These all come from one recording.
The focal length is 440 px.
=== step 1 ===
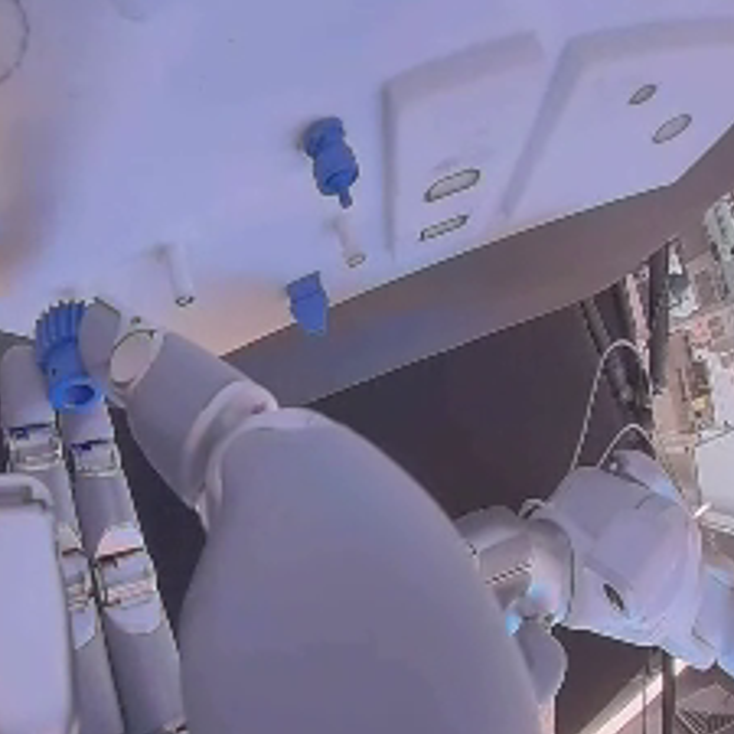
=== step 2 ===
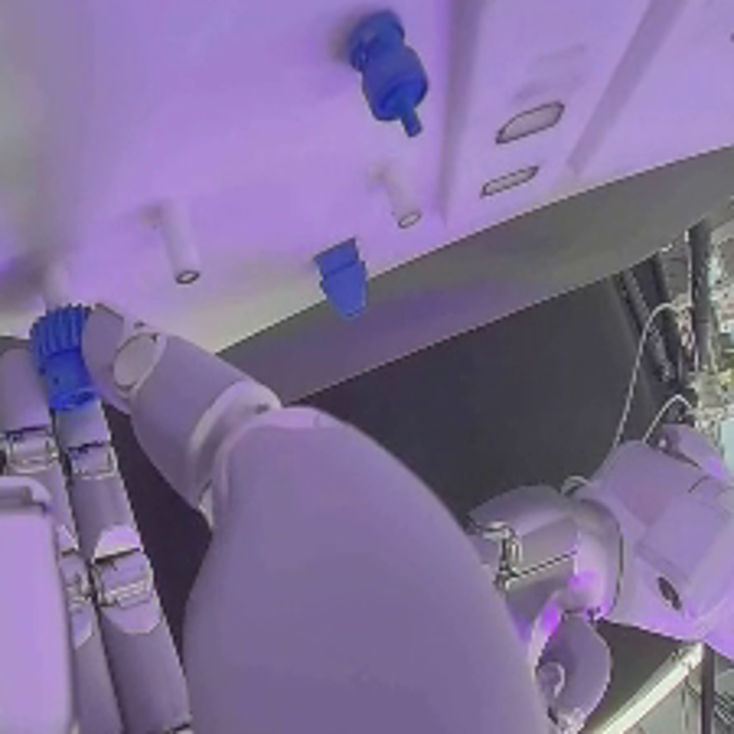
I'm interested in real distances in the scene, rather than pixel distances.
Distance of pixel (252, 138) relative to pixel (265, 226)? 4.8 centimeters
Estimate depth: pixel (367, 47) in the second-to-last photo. 11.4 centimeters
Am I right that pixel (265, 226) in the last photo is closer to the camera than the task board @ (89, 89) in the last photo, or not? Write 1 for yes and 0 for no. 0
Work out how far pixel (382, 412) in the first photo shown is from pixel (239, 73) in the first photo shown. 65.1 centimeters
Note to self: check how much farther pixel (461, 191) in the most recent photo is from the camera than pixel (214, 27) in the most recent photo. 10.0 centimeters
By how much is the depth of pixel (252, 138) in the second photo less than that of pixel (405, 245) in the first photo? 12.1 centimeters
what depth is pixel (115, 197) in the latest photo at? 10.2 centimeters
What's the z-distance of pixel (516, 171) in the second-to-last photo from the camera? 20.8 centimeters
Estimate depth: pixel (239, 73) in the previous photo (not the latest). 10.3 centimeters
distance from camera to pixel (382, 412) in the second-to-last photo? 74.0 centimeters
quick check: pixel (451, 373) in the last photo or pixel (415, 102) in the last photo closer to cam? Pixel (415, 102) in the last photo
